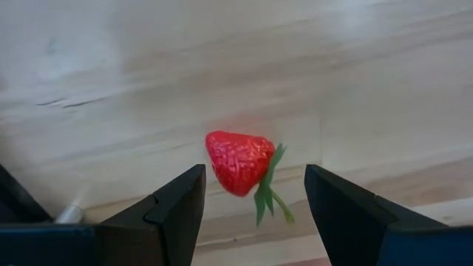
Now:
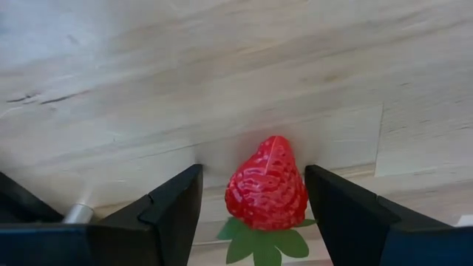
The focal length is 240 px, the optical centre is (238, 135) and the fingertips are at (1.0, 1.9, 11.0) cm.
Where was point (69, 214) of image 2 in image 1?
[61, 215]
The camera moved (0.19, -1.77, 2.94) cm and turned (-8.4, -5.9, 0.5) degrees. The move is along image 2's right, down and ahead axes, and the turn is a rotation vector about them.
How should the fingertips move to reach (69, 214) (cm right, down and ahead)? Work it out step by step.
Same point in image 1: (61, 215)
Lens distortion: small
Corrected for the turn = (61, 215) rotated by (8.4, 5.9, -0.5) degrees = (102, 175)
Parallax in y = 175 - 214 = -39 px
Pixels from centre = 175 - 135 = 40 px
Depth = (focal length · move down - pixels from centre · move ahead) / parallax = (240 · (-1.77) - 40 · 2.94) / (-39) = (-424.8 - 117.6) / (-39) = -542.4 / (-39) = 13.9 cm
Right of the camera = (x - centre x) · depth / focal length = (69 - 238) · 13.9 / 240 = -9.8 cm
Down from the camera = (y - centre y) · depth / focal length = (214 - 135) · 13.9 / 240 = 4.6 cm
From the fingertips = (right, down, depth) - fingertips = (-9.8, 4.6, 13.9) - (1.0, 1.9, 11.0) = (-10.8, 2.7, 2.9) cm
Between the fingers? no
